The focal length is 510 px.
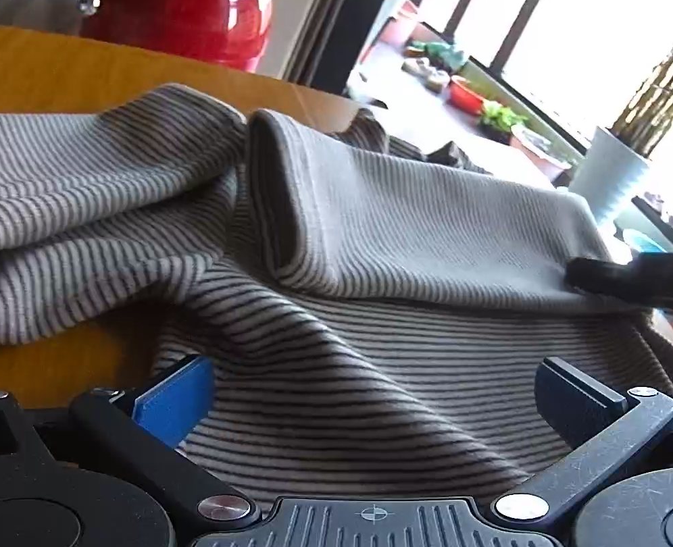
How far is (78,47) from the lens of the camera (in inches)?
12.39

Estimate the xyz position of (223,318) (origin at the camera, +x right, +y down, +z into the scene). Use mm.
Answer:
(-38, 15, 166)

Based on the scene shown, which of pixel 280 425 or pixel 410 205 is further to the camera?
pixel 410 205

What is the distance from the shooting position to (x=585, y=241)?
317mm

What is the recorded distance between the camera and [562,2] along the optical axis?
8.050ft

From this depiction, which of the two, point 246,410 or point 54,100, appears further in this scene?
point 54,100

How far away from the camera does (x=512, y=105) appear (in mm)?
2688

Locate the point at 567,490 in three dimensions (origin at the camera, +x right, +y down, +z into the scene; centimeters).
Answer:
(3.4, 3.3, 6.5)

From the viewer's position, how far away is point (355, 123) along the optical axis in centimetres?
28.3

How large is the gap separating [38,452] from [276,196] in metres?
0.147

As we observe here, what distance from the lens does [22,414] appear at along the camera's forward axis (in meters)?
0.081

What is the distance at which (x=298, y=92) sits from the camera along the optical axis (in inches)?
15.63

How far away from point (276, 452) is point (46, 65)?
0.977 ft

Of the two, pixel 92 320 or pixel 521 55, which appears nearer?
pixel 92 320

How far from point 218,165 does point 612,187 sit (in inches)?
75.92

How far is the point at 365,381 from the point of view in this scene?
15.2 centimetres

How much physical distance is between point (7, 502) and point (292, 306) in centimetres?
11.9
